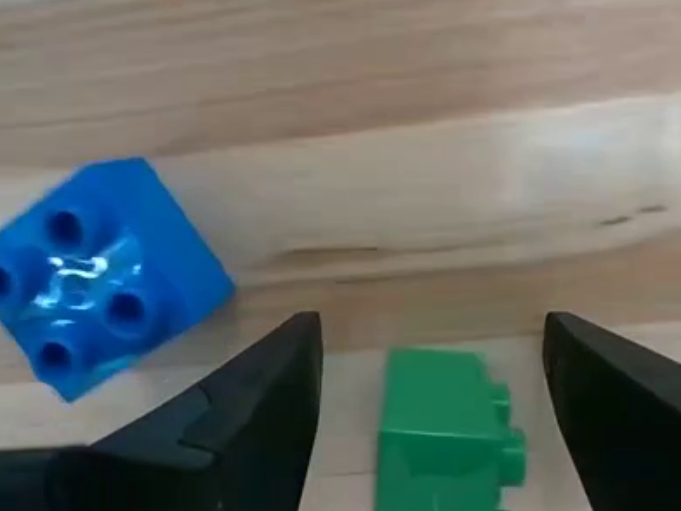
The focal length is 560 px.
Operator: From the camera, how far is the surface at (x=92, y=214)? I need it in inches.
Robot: 3.8 inches
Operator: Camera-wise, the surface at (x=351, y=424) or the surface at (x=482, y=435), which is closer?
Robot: The surface at (x=482, y=435)
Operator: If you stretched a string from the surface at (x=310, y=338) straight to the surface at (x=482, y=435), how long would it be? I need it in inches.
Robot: 1.2 inches
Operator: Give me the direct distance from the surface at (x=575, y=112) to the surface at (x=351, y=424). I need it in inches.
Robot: 3.1 inches
